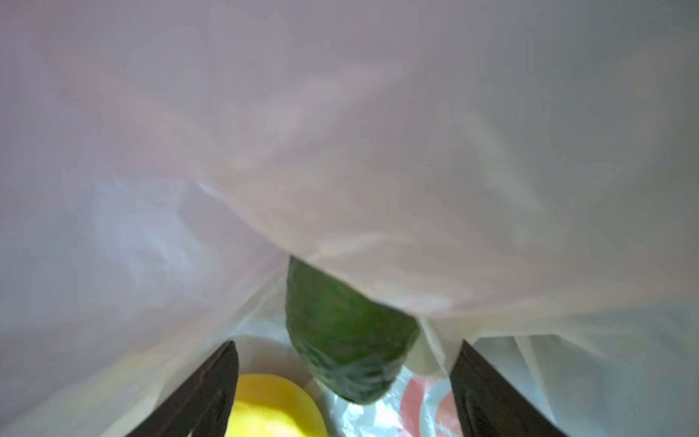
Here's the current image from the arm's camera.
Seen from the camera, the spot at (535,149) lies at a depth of fourteen centimetres.
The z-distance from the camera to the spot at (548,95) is fourteen centimetres.
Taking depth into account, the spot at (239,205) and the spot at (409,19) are sixteen centimetres apart.
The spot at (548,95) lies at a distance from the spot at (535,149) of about three centimetres.
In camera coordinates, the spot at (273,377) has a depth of fourteen centimetres.
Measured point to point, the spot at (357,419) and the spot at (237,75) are twenty-three centimetres apart.
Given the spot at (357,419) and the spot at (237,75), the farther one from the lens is the spot at (237,75).
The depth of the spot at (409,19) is sixteen centimetres.
